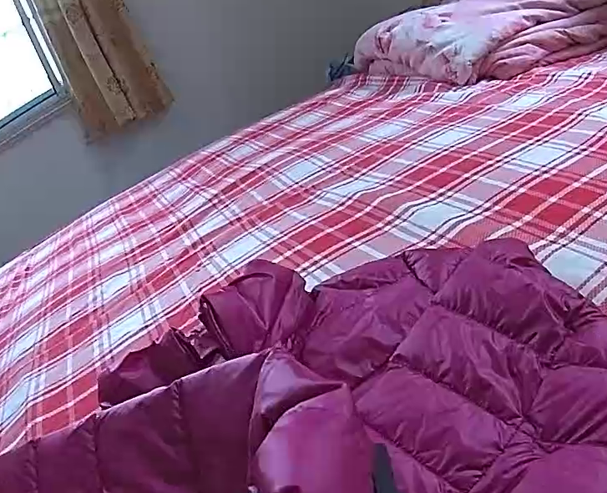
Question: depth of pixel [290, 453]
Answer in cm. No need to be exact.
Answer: Pixel [290, 453] sits about 9 cm away.

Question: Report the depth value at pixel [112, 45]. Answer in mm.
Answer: Looks like 1761 mm.

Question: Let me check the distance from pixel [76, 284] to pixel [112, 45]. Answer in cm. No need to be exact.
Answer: roughly 135 cm

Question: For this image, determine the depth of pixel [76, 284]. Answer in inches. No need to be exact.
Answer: 30 in or so.

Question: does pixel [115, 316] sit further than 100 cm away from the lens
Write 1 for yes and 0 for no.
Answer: 0

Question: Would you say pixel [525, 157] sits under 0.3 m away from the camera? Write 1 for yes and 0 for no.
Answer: 0

